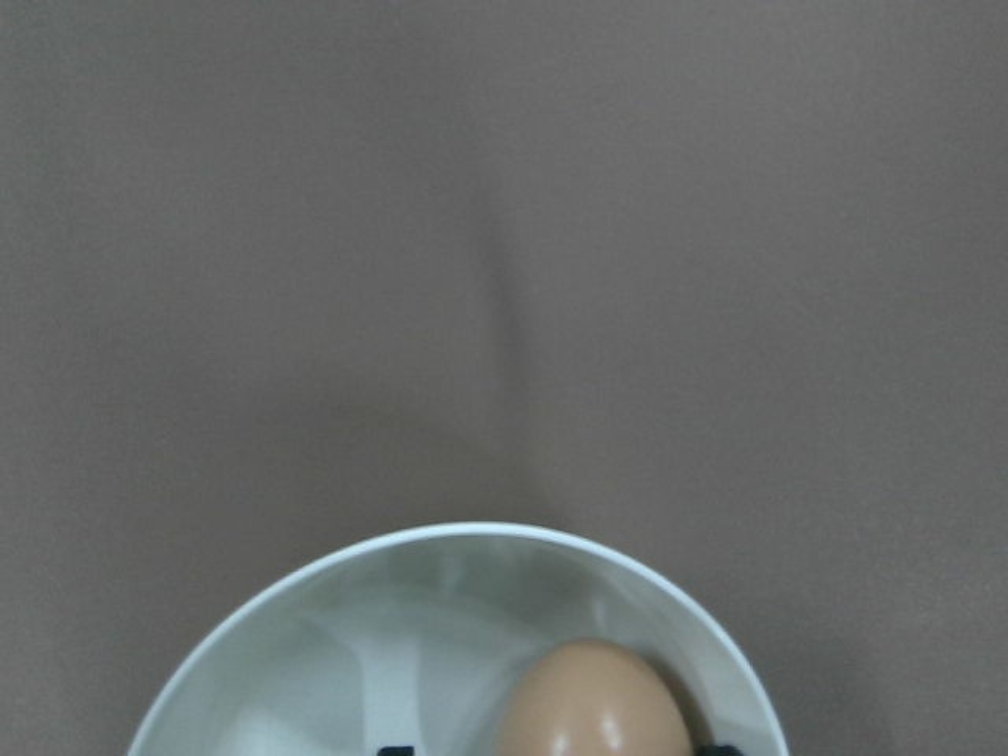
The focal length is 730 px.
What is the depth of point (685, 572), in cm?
17.7
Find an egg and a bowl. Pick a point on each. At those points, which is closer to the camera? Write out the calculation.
Egg: pixel (589, 700), depth: about 14.0 cm
Bowl: pixel (397, 641), depth: about 16.8 cm
Comparison: 14.0 < 16.8
Answer: egg
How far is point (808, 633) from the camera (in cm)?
17.8
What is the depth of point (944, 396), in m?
0.177
